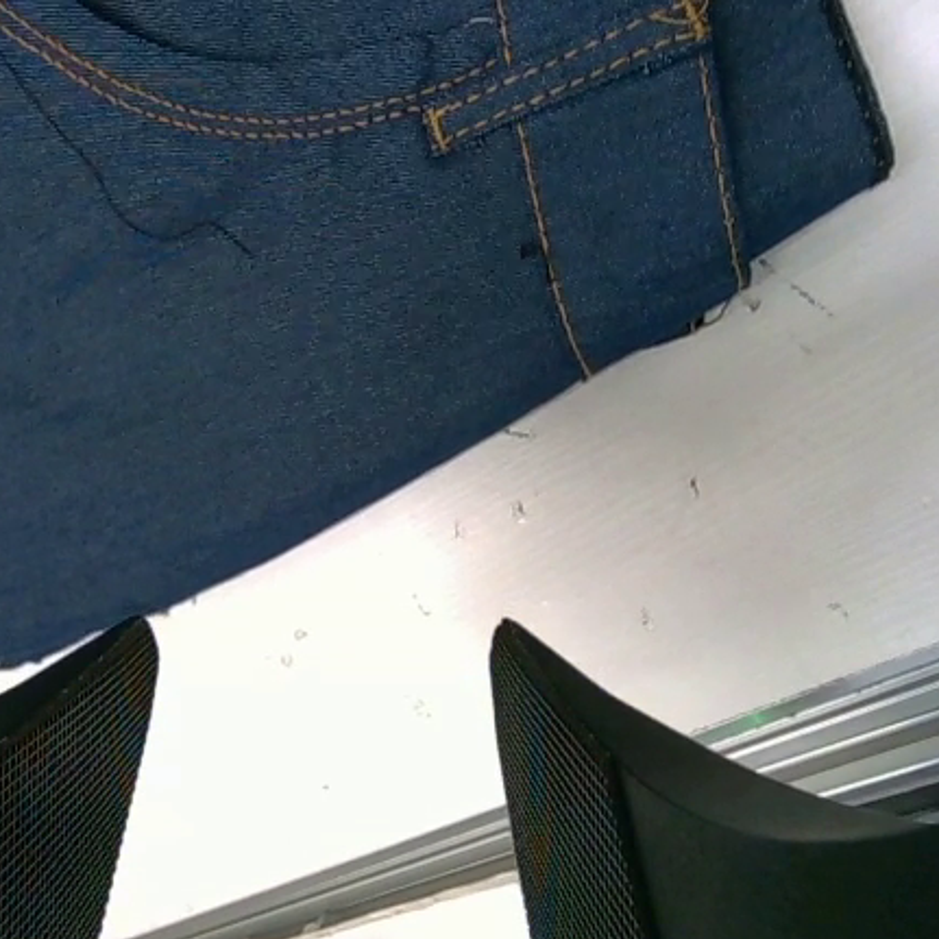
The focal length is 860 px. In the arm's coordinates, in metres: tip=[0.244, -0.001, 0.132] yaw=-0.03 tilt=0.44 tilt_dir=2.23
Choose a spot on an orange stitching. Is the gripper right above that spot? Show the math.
Orange stitching: at (643, 53)
Spot straight below the gripper: (441, 406)
Offset right in the picture ≈ 0.038 m
Offset up in the picture ≈ 0.086 m
Picture right, in the arm's axes = (cos(yaw), sin(yaw)) = (cos(-0.03), sin(-0.03)) = (1.000, -0.030)
Picture up, in the arm's axes = (-sin(yaw), cos(yaw)) = (0.030, 1.000)
Move = offset right · picture right + offset up · picture up = 0.038 · (1.000, -0.030) + 0.086 · (0.030, 1.000) = (0.041, 0.085) m
Goal = tip + move = (0.244, -0.001) + (0.041, 0.085) = (0.285, 0.084) m
Length of the move = √(0.041² + 0.085²) = 0.094 m
Lined up (within 0.02 m)? 0.094 ≥ 0.02, so no
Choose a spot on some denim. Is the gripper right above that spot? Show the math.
Denim: at (62, 303)
Spot straight below the gripper: (441, 406)
Offset right in the picture ≈ -0.118 m
Offset up in the picture ≈ 0.017 m
Picture right, in the arm's axes = (cos(yaw), sin(yaw)) = (cos(-0.03), sin(-0.03)) = (1.000, -0.030)
Picture up, in the arm's axes = (-sin(yaw), cos(yaw)) = (0.030, 1.000)
Move = offset right · picture right + offset up · picture up = -0.118 · (1.000, -0.030) + 0.017 · (0.030, 1.000) = (-0.117, 0.021) m
Goal = tip + move = (0.244, -0.001) + (-0.117, 0.021) = (0.127, 0.020) m
Length of the move = √((-0.117)² + 0.021²) = 0.119 m
Lined up (within 0.02 m)? 0.119 ≥ 0.02, so no
